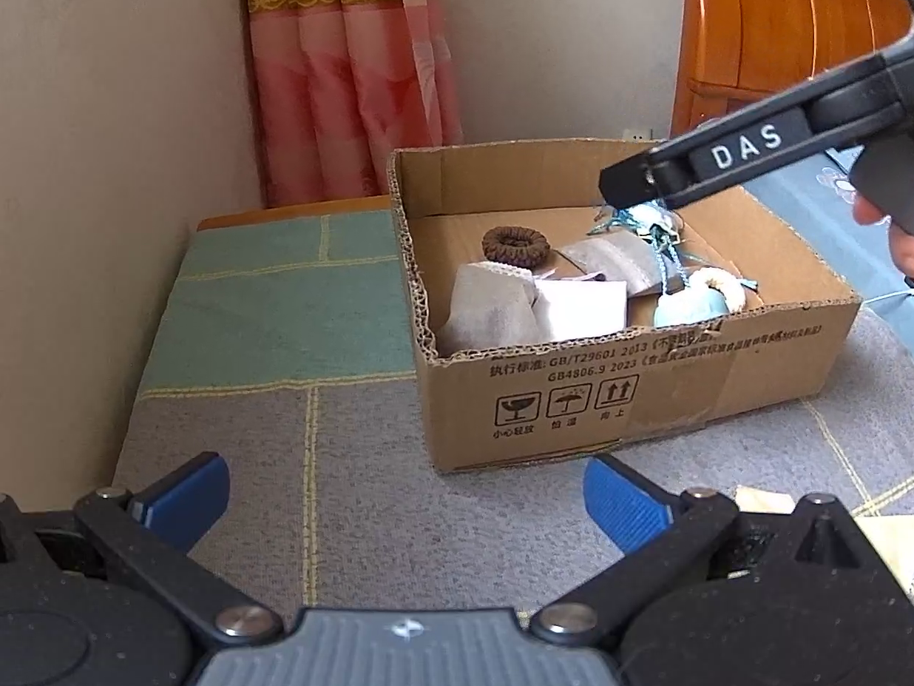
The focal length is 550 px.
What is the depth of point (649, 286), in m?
0.32
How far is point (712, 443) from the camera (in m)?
0.26
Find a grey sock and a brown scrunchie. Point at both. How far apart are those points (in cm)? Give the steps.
Grey sock: pixel (491, 312), depth ≈ 28.1 cm
Brown scrunchie: pixel (517, 246), depth ≈ 38.0 cm
Gap in the image plane ≈ 6.1 cm
Depth gap = 38.0 - 28.1 = 9.9 cm
Straight-line distance = sqrt(gap in the image plane^2 + depth gap^2) = sqrt(6.1^2 + 9.9^2) = 11.6 cm
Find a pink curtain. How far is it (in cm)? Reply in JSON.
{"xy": [339, 53], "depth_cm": 73.8}
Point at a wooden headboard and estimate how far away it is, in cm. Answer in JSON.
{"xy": [783, 1], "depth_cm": 88.7}
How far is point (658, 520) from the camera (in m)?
0.10
